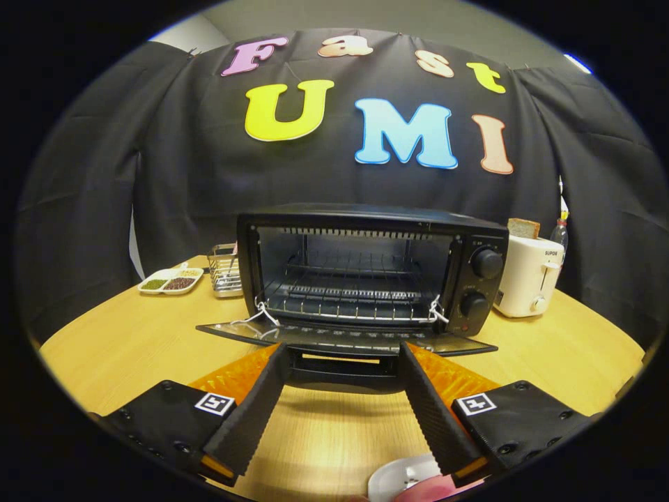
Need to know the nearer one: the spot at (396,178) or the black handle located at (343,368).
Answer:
the black handle located at (343,368)
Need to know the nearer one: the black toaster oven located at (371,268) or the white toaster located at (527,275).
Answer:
the white toaster
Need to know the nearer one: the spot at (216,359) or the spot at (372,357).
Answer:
the spot at (372,357)
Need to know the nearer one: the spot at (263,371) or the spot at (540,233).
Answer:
the spot at (263,371)
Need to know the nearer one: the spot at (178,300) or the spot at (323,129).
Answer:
the spot at (178,300)
